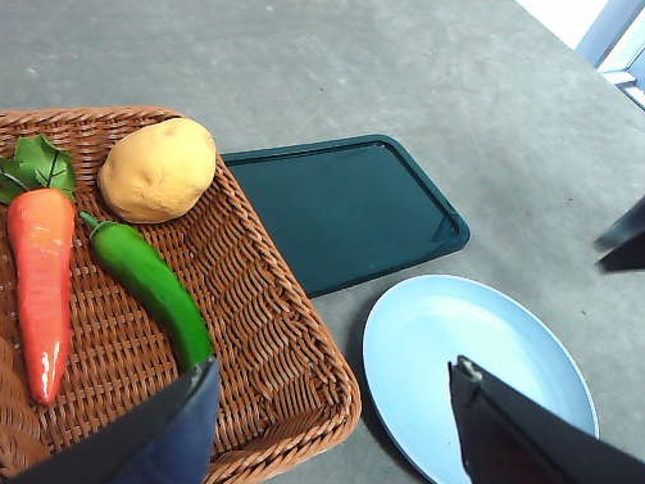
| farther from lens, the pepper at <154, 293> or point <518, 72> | Point <518, 72> |
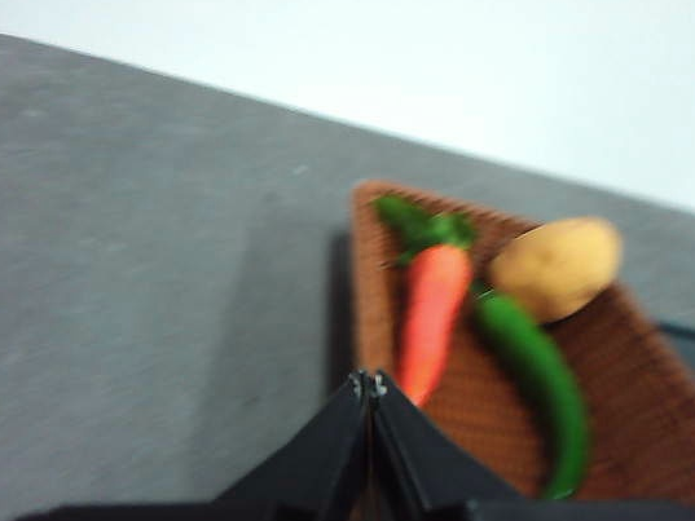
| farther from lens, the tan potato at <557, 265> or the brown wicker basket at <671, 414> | The tan potato |
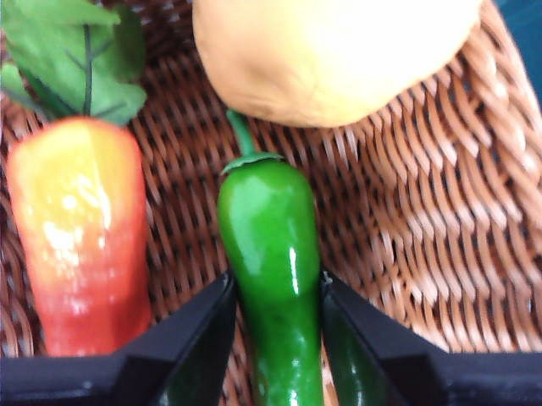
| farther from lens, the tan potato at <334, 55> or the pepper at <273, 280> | The pepper |
